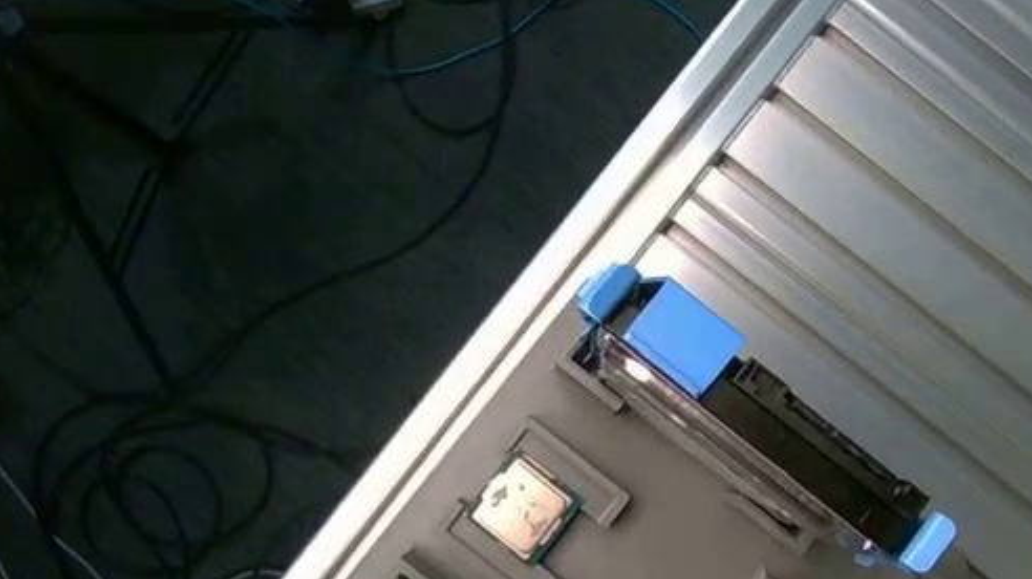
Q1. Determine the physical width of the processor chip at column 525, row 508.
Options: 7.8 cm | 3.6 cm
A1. 3.6 cm

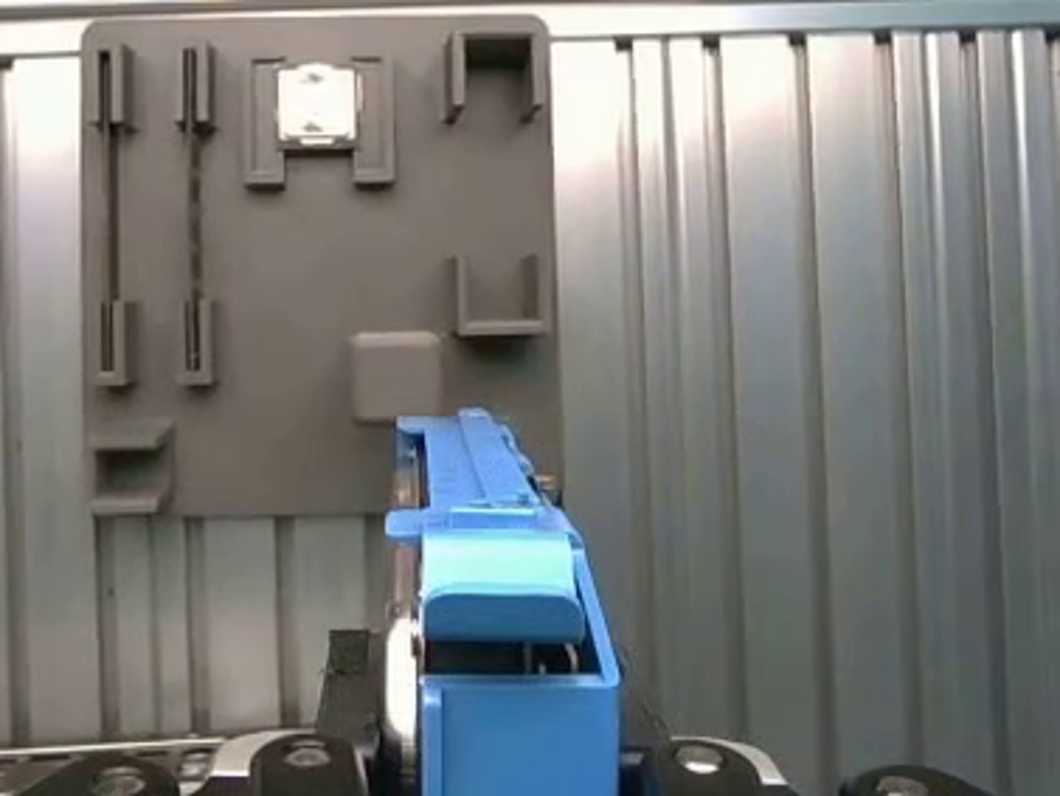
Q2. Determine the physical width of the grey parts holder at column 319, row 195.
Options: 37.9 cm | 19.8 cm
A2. 19.8 cm

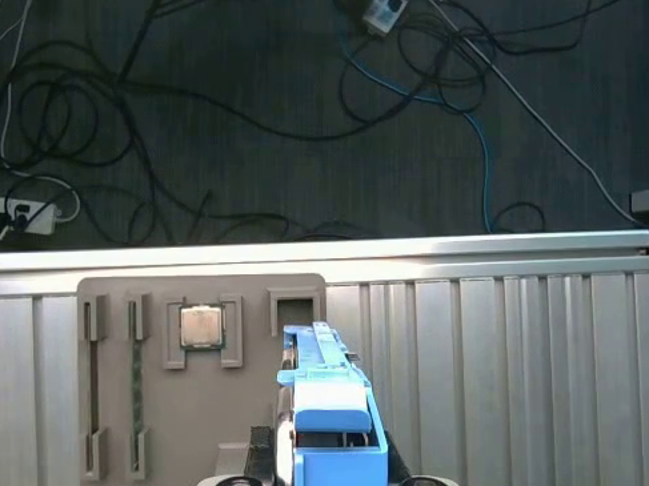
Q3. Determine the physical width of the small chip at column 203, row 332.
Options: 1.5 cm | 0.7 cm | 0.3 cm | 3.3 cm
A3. 3.3 cm

